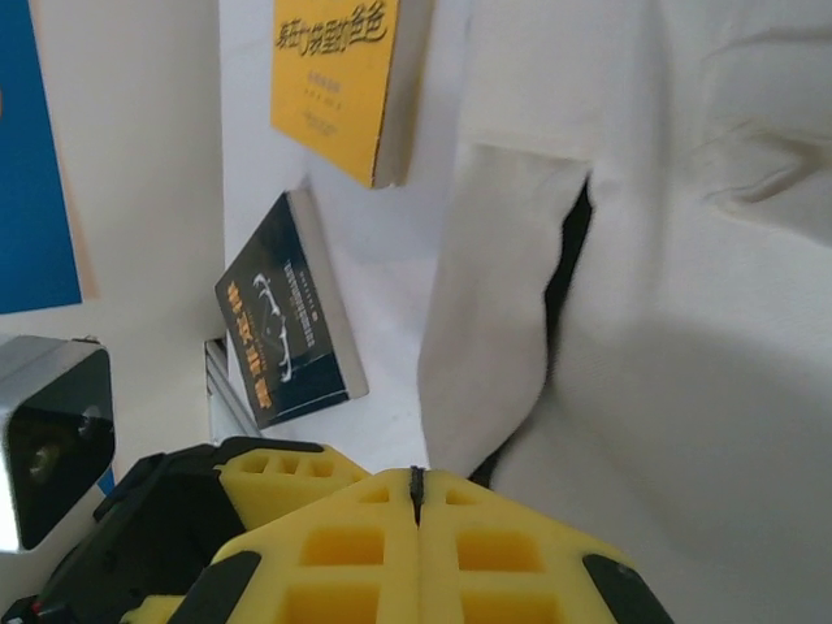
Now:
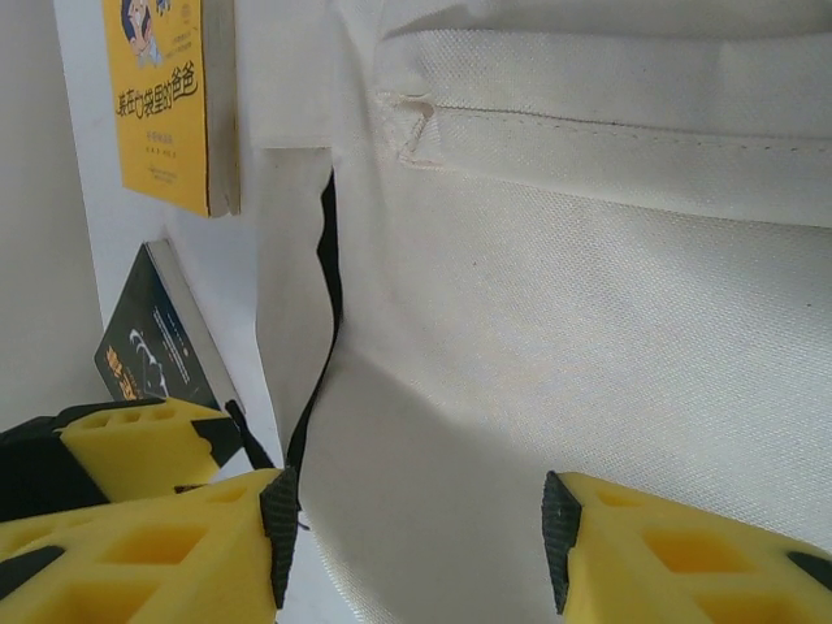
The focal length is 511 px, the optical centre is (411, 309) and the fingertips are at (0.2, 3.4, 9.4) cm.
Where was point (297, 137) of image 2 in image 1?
[529, 137]
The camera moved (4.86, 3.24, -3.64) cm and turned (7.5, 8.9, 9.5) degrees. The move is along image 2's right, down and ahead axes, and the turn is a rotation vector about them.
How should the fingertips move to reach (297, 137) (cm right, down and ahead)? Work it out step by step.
Match in image 1: (529, 137)
Lens distortion: small
Corrected for the turn = (529, 137) rotated by (-7.5, -8.9, -9.5) degrees = (422, 201)
Parallax in x = 422 - 297 = 125 px
Pixels from centre = 422 - 411 = 11 px
Depth = (focal length * move right - pixels from centre * move ahead) / parallax = (511 * 4.86 - 11 * (-3.64)) / 125 = (2483.46 - (-40.04)) / 125 = 2523.5 / 125 = 20.2 cm
Right of the camera = (x - centre x) * depth / focal length = (297 - 411) * 20.2 / 511 = -4.5 cm
Down from the camera = (y - centre y) * depth / focal length = (137 - 309) * 20.2 / 511 = -6.8 cm
From the fingertips = (right, down, depth) - fingertips = (-4.5, -6.8, 20.2) - (0.2, 3.4, 9.4) = (-4.7, -10.2, 10.8) cm
Is that point where the fingertips would close? no
